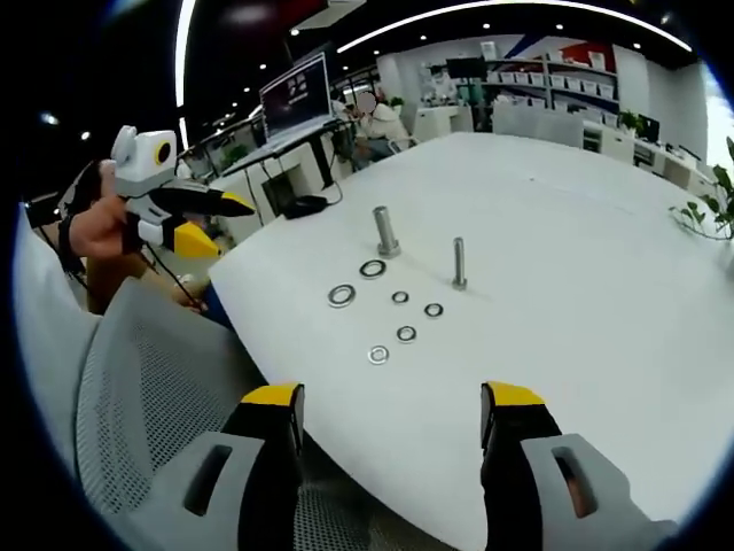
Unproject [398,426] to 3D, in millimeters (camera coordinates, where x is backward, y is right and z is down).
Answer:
(-161, 17, 112)

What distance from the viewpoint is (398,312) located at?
248 mm

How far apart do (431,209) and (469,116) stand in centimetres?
342.4

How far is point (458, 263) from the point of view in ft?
0.768

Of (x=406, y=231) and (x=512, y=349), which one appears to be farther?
(x=406, y=231)

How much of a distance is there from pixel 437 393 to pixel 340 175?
2.325m

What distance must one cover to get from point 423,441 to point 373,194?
1.566 feet

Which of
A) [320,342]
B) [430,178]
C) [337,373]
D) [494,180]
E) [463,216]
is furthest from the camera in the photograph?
[430,178]

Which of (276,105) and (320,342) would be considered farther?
(276,105)

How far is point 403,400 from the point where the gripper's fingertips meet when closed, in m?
0.066

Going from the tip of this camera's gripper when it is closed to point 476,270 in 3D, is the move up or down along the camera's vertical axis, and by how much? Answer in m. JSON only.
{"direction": "up", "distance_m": 0.073}

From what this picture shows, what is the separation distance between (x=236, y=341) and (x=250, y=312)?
0.049 metres

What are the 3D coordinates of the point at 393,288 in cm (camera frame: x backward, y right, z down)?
(-27.8, 2.1, 1.0)

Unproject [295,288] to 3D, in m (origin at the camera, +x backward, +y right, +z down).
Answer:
(-0.320, -0.110, 0.012)

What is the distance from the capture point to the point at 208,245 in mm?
173

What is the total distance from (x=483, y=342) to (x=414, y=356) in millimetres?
64

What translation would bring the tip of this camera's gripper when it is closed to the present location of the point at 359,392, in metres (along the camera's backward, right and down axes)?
(-0.066, -0.018, 0.034)

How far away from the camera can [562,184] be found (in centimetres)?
39.4

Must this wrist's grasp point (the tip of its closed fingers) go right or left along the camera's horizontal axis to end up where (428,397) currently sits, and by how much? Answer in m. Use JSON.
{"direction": "right", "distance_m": 0.038}

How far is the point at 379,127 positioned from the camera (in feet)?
6.125

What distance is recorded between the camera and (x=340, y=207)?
0.501m

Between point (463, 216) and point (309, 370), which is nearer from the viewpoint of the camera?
point (309, 370)

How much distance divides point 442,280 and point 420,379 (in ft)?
0.398

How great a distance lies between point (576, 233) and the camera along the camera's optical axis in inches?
10.63

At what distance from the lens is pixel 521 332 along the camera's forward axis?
0.633 feet

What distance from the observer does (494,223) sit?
0.331 m

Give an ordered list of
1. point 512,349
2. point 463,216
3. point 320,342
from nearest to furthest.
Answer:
point 512,349
point 320,342
point 463,216
